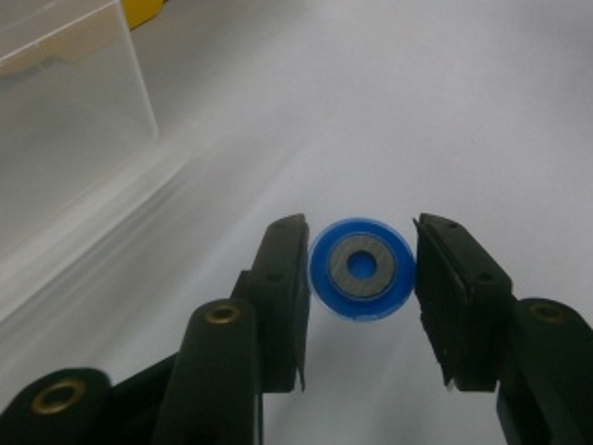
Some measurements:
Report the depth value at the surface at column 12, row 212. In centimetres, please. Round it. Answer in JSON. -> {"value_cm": 16}
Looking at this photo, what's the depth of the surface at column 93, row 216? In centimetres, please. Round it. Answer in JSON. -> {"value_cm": 16}
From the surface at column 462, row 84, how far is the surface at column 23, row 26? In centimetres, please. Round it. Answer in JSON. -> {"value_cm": 21}
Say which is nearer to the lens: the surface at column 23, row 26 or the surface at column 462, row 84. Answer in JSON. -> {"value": "surface at column 23, row 26"}
